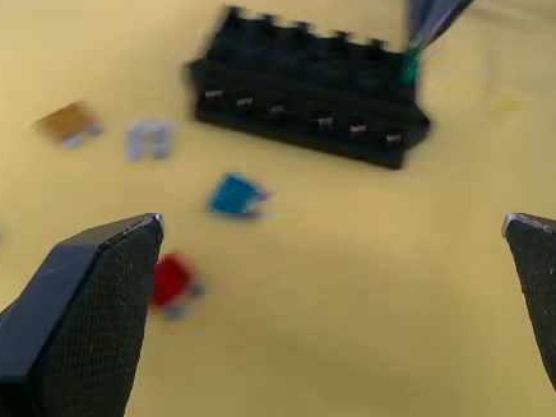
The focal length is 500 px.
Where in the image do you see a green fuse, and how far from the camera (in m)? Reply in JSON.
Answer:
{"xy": [407, 72], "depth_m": 0.201}

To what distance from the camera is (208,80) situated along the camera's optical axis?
0.20 metres

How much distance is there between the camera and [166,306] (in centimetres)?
15.8

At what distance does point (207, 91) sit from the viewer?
0.20m

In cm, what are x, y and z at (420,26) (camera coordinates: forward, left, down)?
(19.2, -5.6, -7.2)

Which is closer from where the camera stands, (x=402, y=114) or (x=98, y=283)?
(x=98, y=283)

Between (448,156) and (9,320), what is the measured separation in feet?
0.60

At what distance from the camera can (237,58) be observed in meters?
0.20

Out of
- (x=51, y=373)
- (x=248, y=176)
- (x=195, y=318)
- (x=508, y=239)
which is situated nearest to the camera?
(x=51, y=373)

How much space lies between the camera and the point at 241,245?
177mm

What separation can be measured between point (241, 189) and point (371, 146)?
55 mm

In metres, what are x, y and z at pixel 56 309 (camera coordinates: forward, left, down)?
(0.065, 0.028, 0.013)

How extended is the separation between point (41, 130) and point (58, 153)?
15mm

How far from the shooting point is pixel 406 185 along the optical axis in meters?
0.20

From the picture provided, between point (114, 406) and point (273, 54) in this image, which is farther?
point (273, 54)

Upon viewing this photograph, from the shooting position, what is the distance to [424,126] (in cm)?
21.0

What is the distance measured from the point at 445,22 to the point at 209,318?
14.1 centimetres

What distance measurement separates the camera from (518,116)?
22.7 cm
